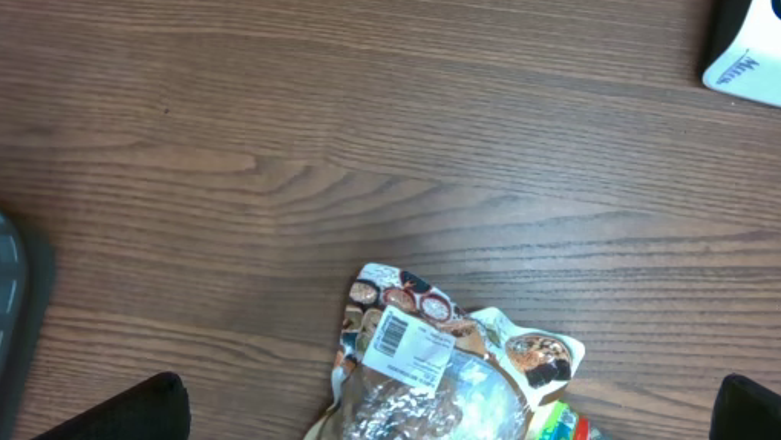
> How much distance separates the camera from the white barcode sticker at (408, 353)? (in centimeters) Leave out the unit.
30.5
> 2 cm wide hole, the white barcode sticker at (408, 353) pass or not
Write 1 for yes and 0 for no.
0
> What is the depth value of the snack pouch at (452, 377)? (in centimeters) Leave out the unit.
30.3
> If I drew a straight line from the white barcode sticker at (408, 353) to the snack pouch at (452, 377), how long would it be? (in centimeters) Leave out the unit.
3.1
